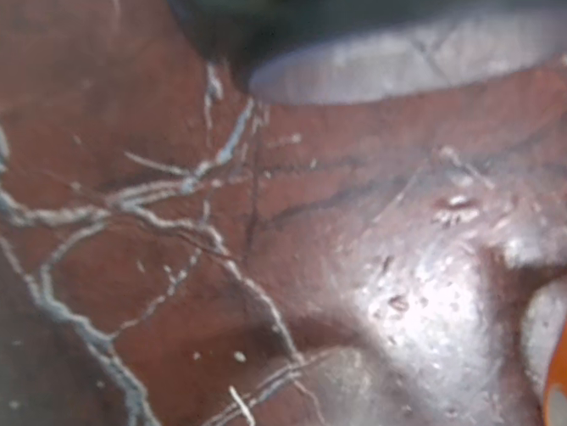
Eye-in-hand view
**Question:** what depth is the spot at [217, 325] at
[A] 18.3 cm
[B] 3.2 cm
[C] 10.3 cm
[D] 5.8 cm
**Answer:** C

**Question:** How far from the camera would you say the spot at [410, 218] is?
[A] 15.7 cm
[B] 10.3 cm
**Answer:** B

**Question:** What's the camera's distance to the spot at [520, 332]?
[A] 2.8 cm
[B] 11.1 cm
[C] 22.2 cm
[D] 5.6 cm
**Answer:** B

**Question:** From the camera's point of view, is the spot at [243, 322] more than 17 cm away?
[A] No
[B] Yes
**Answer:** A

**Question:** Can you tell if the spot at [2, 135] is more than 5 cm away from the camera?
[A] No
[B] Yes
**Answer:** B

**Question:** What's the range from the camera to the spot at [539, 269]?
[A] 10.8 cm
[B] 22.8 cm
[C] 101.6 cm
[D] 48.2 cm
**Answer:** A

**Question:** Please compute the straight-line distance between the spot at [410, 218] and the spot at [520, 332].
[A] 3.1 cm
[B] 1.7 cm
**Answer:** A

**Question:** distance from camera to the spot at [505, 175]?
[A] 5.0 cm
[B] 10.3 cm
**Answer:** B

